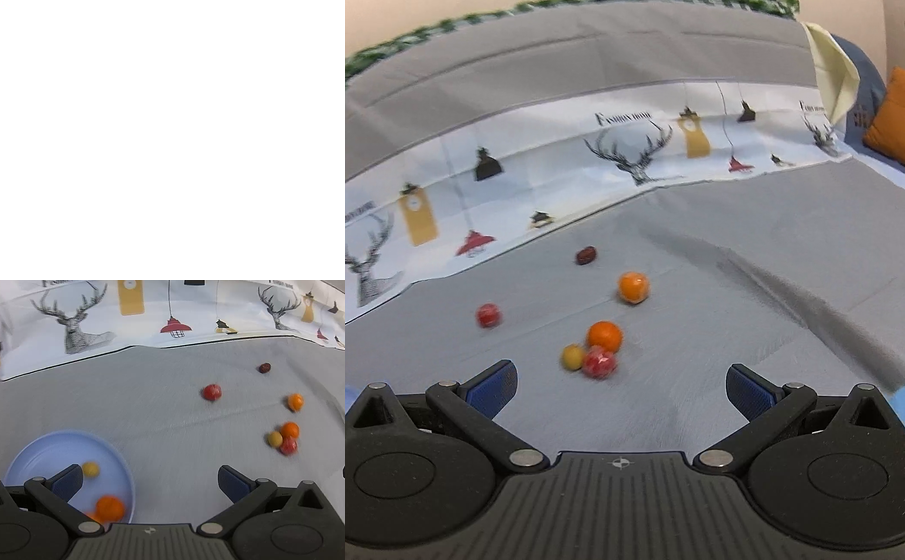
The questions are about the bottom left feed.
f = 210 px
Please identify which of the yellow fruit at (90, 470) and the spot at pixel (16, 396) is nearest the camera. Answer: the yellow fruit at (90, 470)
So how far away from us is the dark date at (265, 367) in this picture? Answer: 434 mm
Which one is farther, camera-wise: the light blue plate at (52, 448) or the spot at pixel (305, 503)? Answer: the light blue plate at (52, 448)
